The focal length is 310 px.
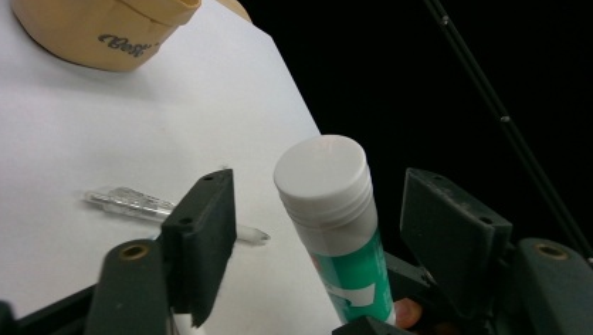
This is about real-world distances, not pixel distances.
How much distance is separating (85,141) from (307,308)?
22.0 cm

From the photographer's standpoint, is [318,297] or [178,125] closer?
[178,125]

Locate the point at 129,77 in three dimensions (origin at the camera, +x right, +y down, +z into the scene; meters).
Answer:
(-0.128, -0.069, 0.235)

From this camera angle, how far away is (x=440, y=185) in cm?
8.7

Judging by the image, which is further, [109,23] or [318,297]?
[318,297]

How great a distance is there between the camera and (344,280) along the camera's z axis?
0.104 meters

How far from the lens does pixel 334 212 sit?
82mm

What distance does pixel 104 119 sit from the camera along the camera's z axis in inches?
7.76

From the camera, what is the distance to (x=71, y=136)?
6.84 inches

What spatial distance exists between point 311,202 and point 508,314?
5.2cm

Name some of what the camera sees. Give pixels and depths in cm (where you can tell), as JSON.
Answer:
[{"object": "clear pen", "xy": [136, 203]}, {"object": "tan cup", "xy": [101, 26], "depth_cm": 17.7}, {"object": "white cap", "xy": [321, 175], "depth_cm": 8.5}]

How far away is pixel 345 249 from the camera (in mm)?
93

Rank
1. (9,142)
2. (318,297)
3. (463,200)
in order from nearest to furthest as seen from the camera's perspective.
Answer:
(463,200) → (9,142) → (318,297)

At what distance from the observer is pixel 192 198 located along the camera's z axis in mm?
80

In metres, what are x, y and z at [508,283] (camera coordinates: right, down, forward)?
(0.048, 0.026, 0.069)

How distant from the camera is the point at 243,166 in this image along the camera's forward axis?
1.002 feet

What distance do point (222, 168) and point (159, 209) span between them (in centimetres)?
8.9
